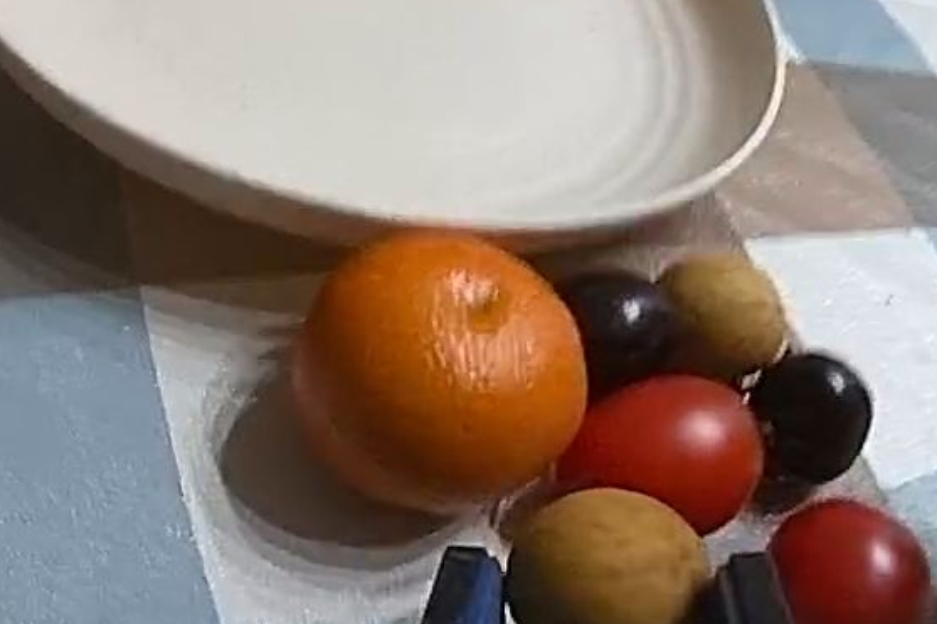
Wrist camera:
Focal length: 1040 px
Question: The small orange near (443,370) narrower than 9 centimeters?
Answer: yes

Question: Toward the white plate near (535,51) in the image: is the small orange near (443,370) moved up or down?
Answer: up

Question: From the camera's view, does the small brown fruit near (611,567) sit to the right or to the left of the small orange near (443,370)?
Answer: right

